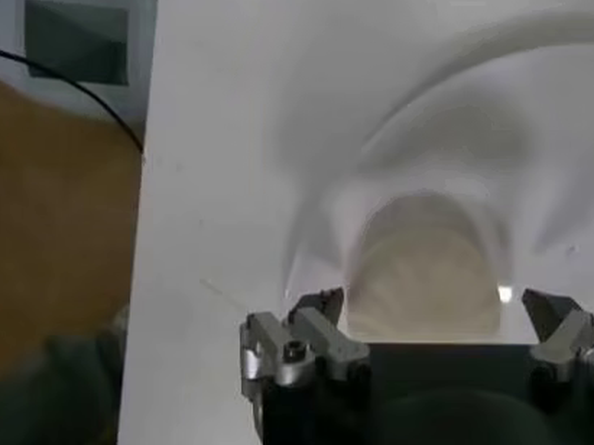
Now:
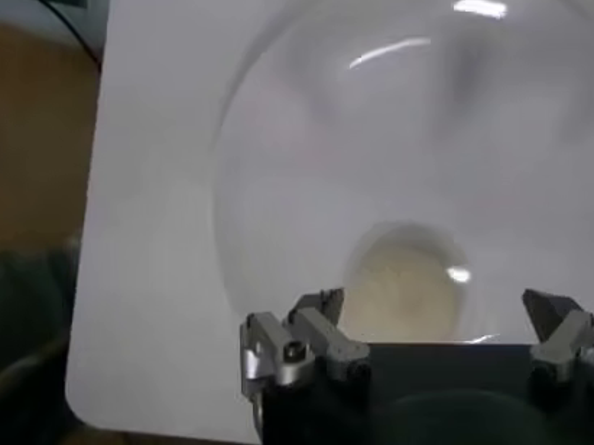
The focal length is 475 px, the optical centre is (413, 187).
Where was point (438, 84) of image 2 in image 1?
[564, 188]
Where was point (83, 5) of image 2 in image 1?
[124, 82]
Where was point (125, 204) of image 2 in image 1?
[174, 365]
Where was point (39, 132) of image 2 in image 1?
[84, 208]
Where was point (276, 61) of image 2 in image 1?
[358, 180]
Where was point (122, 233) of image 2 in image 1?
[171, 401]
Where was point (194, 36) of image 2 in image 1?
[250, 150]
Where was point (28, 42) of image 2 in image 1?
[71, 119]
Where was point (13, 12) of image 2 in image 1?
[56, 95]
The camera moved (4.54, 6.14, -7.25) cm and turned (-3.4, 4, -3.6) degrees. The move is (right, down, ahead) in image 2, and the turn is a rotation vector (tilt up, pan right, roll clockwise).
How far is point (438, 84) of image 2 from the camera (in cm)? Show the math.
In image 1: (564, 188)
Lens distortion: small
Corrected for the turn = (564, 188) rotated by (3.4, -4, 3.6) degrees = (529, 168)
Disparity in x = 529 − 438 = 91 px
Pixels from centre = 529 − 413 = 116 px
Depth = (focal length × move right − pixels from centre × move ahead) / disparity = (475 × 4.54 − 116 × (-7.25)) / 91 = (2156.5 − (-841)) / 91 = 2997.5 / 91 = 32.9 cm
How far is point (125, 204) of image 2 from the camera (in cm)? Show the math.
In image 1: (174, 365)
Lens distortion: small
Corrected for the turn = (174, 365) rotated by (3.4, -4, 3.6) degrees = (126, 323)
Disparity in y = 323 − 204 = 119 px
Pixels from centre = 323 − 187 = 136 px
Depth = (focal length × move down − pixels from centre × move ahead) / disparity = (475 × 6.14 − 136 × (-7.25)) / 119 = (2916.5 − (-986)) / 119 = 3902.5 / 119 = 32.8 cm
